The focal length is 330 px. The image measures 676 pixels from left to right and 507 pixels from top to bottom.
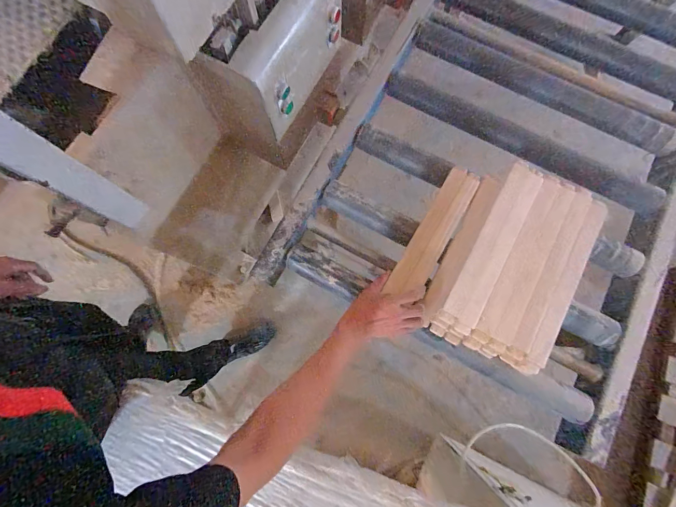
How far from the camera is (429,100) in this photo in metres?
0.711

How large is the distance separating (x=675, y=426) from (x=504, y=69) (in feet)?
4.712

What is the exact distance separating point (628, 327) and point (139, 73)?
102.9cm

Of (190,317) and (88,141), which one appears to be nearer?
(88,141)

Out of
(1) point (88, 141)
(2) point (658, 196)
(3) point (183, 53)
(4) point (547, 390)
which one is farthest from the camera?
(2) point (658, 196)

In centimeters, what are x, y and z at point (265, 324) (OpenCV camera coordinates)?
(-29.5, 29.1, 132.9)

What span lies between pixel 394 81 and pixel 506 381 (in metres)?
0.650

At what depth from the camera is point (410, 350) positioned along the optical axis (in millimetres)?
1419

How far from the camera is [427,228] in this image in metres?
0.642

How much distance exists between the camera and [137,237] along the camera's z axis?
769mm

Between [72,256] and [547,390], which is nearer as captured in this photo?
[547,390]

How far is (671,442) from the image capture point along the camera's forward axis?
1216mm

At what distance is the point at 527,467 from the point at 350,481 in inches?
43.43

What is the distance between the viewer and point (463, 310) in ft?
1.785

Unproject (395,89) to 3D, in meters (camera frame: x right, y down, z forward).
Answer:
(0.125, -0.359, 0.712)

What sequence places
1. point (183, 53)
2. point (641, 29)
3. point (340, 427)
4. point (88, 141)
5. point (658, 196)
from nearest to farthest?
1. point (183, 53)
2. point (88, 141)
3. point (658, 196)
4. point (641, 29)
5. point (340, 427)

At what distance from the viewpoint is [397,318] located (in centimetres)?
53.0

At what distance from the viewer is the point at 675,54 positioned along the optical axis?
750 millimetres

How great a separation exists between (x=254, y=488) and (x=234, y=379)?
3.126ft

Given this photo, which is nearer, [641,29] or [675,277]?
[641,29]

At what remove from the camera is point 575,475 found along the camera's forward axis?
114.3 cm

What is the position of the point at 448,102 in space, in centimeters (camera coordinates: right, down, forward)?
(23.8, -32.5, 70.0)

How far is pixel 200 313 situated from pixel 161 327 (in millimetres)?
159
